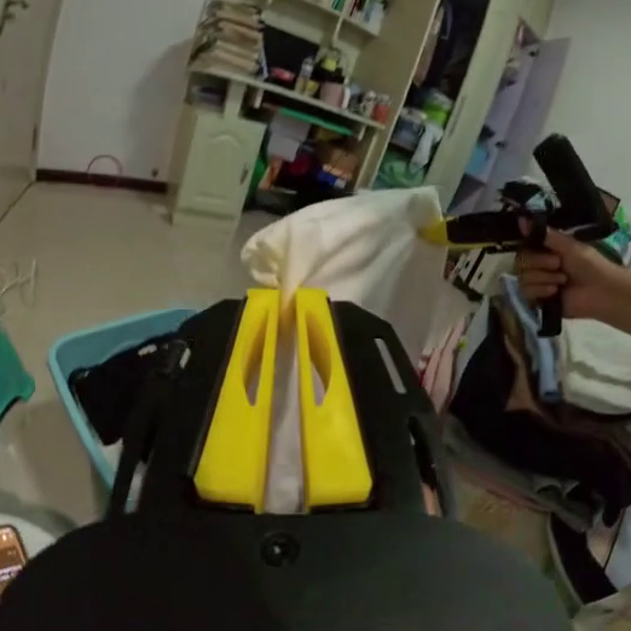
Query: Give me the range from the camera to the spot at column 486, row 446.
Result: 49 centimeters
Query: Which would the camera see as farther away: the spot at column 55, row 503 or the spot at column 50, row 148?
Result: the spot at column 50, row 148
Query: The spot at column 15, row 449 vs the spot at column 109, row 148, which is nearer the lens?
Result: the spot at column 15, row 449
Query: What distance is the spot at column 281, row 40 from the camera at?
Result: 190 centimeters
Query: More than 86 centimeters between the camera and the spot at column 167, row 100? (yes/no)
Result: yes
